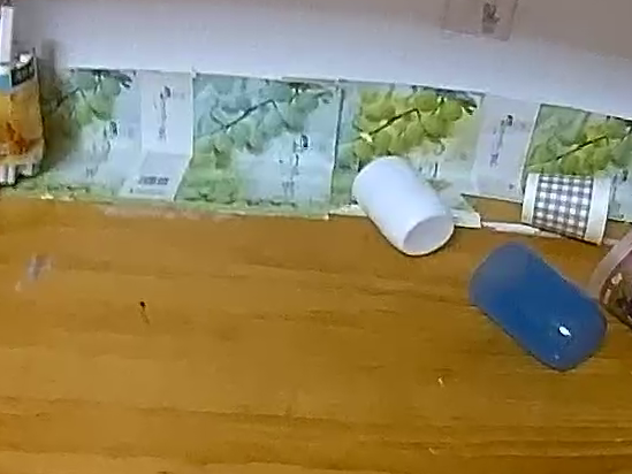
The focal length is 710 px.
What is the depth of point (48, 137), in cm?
71.9
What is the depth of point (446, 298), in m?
0.594
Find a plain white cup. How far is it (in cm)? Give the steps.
Pixel: (401, 204)
Opposite edges: (366, 164), (439, 247)
Size in the image = √((439 - 366)² + (247 - 164)²) = 111 px
Actual size ≈ 10.3 cm
Depth = focal length · actual size / size in the image = 710 · 10.3 / 111 = 65.9 cm
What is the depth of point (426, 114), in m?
0.716
